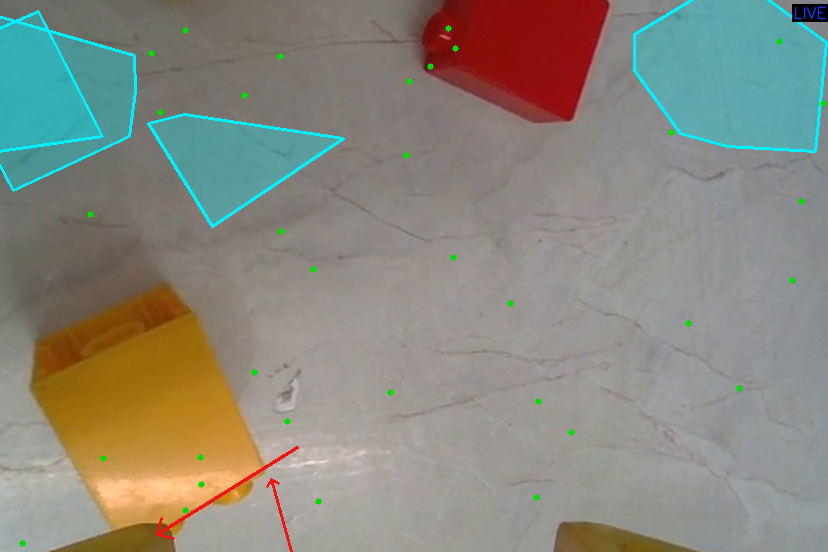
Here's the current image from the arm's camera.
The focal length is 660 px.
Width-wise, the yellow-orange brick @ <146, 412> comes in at 0.031 metres.
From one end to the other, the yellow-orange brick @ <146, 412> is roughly 0.047 metres.
